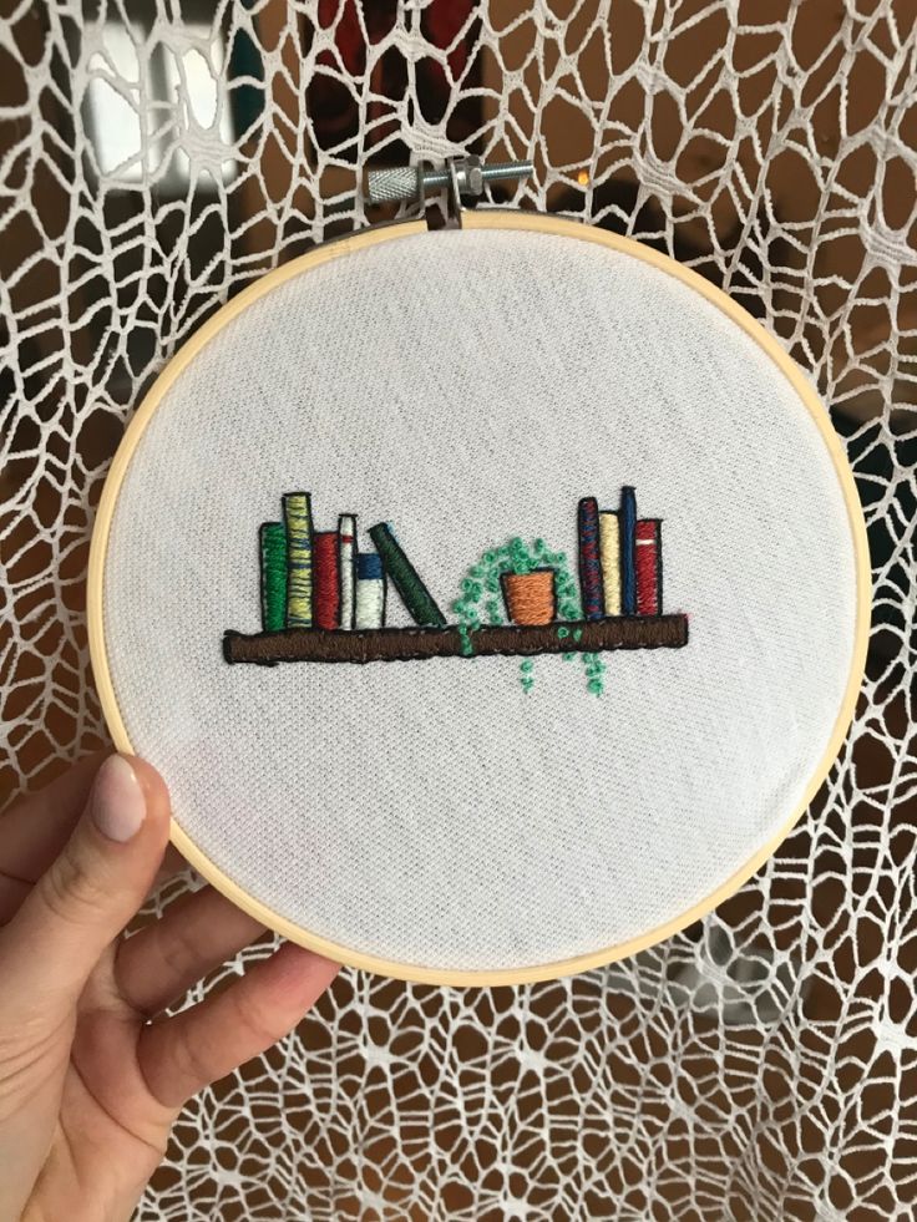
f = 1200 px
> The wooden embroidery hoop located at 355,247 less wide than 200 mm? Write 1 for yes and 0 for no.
1
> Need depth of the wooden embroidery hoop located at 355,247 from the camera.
Approx. 242 mm
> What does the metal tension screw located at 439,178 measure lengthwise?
Approx. 34 mm
